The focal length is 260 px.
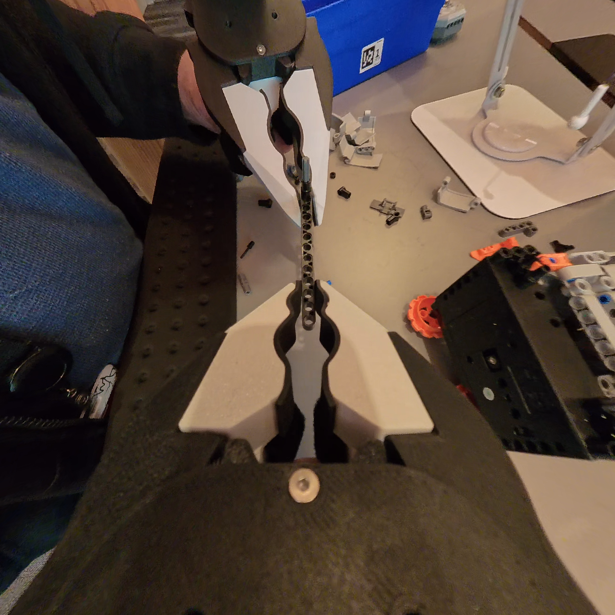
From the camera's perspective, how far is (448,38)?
0.449 meters

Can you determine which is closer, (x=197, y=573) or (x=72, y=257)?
(x=197, y=573)

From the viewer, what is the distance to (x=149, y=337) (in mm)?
228

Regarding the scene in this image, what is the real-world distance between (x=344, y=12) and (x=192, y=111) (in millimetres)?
246

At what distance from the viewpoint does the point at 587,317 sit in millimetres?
133

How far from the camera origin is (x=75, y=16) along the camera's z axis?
233 millimetres

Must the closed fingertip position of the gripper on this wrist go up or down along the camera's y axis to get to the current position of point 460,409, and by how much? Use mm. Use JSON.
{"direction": "down", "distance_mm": 42}

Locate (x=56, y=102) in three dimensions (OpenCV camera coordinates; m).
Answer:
(-0.190, -0.156, 0.196)

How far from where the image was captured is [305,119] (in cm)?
18.0

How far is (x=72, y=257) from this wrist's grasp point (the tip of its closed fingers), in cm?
16.1

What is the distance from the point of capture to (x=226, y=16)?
0.163 metres

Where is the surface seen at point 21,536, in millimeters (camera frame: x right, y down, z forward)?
(-195, 156, 176)

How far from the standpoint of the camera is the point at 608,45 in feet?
1.311

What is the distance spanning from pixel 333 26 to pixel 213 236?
0.308 metres

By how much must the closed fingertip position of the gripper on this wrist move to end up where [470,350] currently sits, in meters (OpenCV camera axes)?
(0.106, 0.043, 0.017)

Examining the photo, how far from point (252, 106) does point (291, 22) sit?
59mm

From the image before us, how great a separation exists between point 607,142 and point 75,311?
575 mm

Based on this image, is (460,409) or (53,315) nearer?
(460,409)

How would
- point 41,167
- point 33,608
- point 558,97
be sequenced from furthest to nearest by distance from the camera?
point 558,97, point 41,167, point 33,608

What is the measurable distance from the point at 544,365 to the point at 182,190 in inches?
14.31

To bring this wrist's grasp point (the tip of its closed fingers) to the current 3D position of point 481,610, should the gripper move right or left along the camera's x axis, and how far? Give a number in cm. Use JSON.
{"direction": "right", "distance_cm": 2.4}

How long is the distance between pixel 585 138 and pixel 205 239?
1.380 feet

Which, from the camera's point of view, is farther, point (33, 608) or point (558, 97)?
point (558, 97)

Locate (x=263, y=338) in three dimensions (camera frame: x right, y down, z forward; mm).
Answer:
(-16, 11, 92)

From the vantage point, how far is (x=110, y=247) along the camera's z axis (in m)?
0.208

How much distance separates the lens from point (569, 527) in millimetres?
168

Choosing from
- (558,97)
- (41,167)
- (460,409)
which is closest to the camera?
(460,409)
